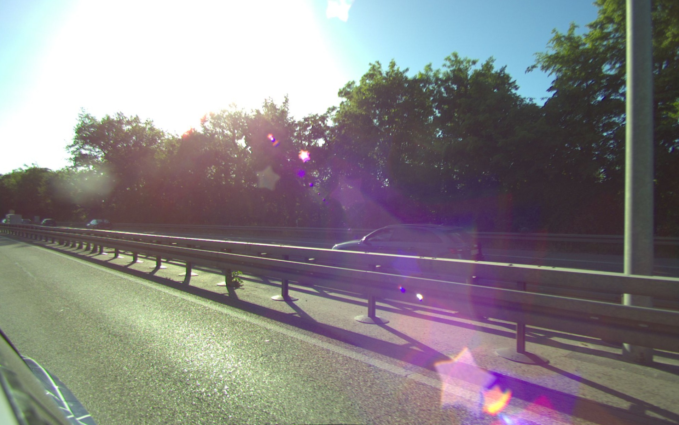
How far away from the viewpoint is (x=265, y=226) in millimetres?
30557

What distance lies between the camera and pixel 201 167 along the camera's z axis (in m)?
38.6

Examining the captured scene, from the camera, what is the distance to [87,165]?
55778mm

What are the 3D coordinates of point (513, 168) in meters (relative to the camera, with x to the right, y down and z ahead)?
(9.25, -2.18, 18.24)

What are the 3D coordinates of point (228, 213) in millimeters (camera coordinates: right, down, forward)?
(-11507, 227, 38587)

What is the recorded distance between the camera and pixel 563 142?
54.1 feet

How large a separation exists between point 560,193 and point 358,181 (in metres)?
12.6

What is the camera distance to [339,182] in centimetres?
2961

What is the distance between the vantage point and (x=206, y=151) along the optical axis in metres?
38.7

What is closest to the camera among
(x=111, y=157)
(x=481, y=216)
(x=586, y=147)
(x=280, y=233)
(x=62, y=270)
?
(x=62, y=270)

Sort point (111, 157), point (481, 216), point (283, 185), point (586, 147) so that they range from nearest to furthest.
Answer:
point (586, 147), point (481, 216), point (283, 185), point (111, 157)

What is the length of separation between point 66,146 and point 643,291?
244 ft

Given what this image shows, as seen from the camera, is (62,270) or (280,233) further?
(280,233)

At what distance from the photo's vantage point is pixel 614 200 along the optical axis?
52.8ft

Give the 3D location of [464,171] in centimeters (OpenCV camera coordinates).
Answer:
(790, -236, 2148)

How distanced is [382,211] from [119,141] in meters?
49.5

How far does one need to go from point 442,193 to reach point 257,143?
17286 millimetres

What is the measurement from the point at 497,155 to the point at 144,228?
44450 millimetres

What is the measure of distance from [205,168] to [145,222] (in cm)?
2031

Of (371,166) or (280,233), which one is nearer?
(371,166)

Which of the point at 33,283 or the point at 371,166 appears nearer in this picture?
the point at 33,283

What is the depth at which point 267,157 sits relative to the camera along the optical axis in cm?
3111

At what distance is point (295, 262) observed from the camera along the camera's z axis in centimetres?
924
